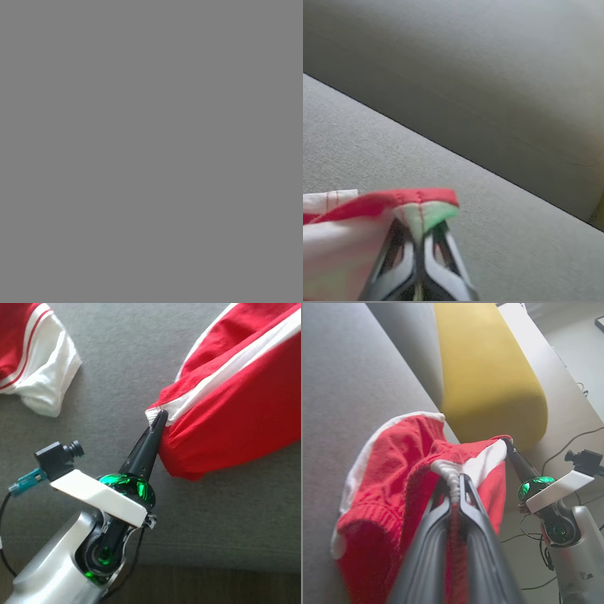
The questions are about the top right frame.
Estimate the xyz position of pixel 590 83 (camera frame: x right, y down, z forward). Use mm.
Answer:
(184, -89, 526)

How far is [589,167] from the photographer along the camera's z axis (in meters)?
0.448

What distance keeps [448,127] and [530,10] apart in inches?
12.13

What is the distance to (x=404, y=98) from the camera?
424 millimetres

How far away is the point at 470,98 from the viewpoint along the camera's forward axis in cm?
44.6

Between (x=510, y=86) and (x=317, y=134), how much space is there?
0.267 meters

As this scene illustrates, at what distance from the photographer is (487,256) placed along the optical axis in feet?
0.763

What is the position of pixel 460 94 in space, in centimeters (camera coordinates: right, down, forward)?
(0.7, -6.6, 44.4)

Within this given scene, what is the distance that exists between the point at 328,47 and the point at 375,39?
55 mm

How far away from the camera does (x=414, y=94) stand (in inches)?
16.84

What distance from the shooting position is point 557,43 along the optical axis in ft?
1.883

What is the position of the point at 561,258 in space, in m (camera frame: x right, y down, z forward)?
(0.075, 0.076, 0.255)

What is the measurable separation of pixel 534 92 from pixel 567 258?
10.11 inches

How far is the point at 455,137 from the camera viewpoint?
430 mm

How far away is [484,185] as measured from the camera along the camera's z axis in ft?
0.959

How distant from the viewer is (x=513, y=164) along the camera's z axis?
432mm
